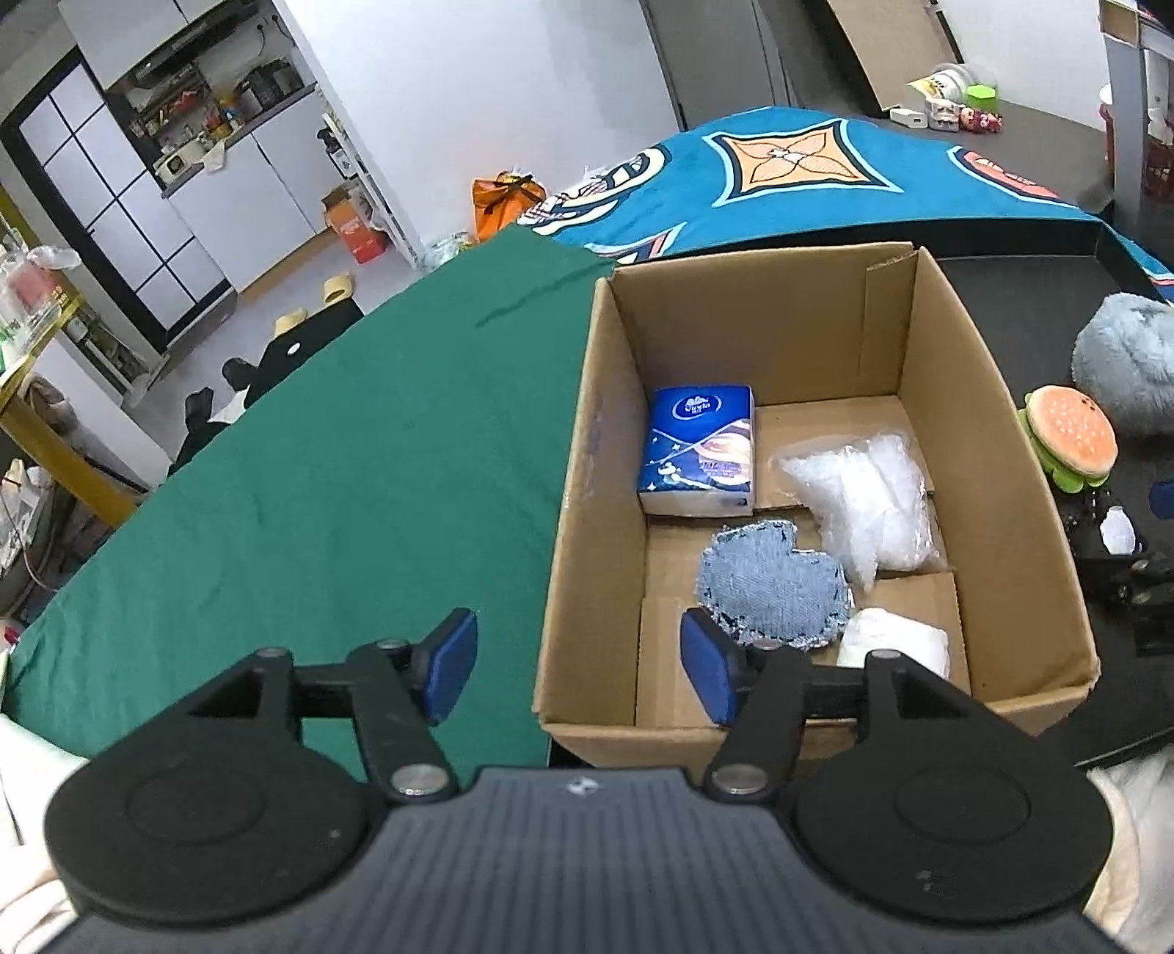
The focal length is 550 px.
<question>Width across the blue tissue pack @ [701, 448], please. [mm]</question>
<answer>around 52mm</answer>
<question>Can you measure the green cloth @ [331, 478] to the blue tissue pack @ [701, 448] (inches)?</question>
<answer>around 11.9in</answer>
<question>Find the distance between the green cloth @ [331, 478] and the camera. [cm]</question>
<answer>around 40.8cm</answer>
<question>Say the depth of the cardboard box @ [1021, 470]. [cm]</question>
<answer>around 13.1cm</answer>
